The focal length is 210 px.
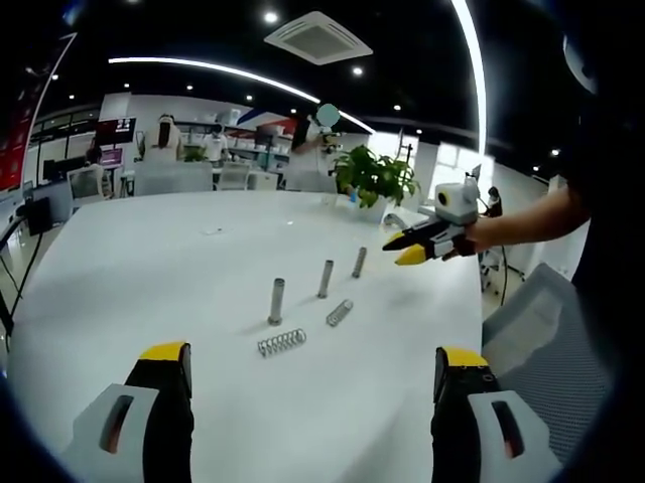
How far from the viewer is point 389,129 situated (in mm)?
4670

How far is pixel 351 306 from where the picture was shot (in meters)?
0.29

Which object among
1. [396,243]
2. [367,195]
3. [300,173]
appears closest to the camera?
[396,243]

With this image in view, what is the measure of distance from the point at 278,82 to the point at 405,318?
4891 millimetres

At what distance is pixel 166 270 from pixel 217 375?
21.5cm

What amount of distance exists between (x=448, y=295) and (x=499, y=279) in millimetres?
3902

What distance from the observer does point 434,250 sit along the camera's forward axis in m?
0.30

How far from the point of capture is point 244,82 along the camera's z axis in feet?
11.74

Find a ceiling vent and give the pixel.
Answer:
(317, 38)

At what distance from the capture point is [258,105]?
165.29 inches

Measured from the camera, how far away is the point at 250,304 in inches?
10.22

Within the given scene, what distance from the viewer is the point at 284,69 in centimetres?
318.1

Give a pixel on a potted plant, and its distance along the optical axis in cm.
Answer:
[375, 180], 84.9 cm

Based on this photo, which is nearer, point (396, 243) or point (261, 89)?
point (396, 243)

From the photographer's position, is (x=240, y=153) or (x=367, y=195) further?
(x=240, y=153)

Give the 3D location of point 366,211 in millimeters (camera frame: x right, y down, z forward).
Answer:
(203, -162, 893)

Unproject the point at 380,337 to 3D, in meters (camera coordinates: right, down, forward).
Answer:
(0.076, 0.110, 0.242)

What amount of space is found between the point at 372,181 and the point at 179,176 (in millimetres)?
953

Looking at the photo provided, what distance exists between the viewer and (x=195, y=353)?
164 mm
